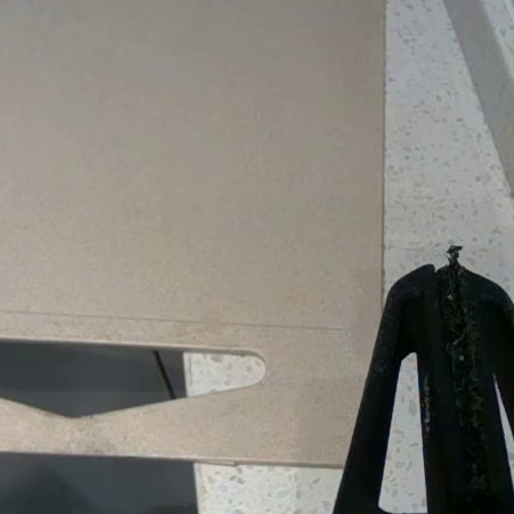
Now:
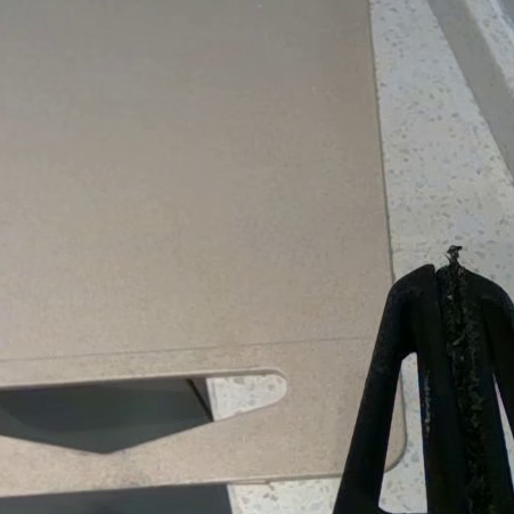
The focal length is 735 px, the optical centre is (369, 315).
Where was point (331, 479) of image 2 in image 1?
[301, 468]
